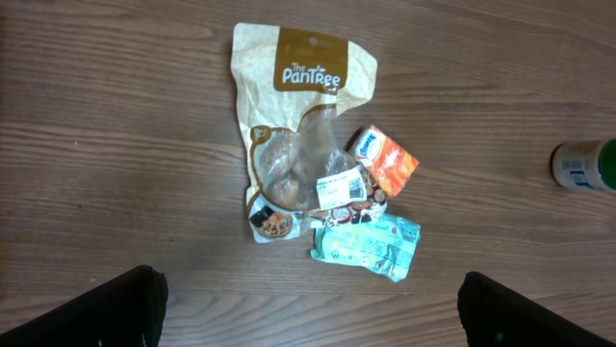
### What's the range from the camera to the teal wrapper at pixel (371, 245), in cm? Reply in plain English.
The range from the camera to the teal wrapper at pixel (371, 245) is 34.5cm.

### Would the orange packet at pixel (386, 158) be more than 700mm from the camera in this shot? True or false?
False

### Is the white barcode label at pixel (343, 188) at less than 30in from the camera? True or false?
True

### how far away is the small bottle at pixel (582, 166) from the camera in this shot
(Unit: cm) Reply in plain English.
The estimated depth of the small bottle at pixel (582, 166) from the camera is 40.0cm.

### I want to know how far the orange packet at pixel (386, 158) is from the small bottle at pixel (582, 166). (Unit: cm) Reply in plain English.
The Euclidean distance from the orange packet at pixel (386, 158) to the small bottle at pixel (582, 166) measures 27.3cm.

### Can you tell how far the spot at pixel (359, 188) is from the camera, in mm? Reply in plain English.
Seen from the camera, the spot at pixel (359, 188) lies at a depth of 314mm.

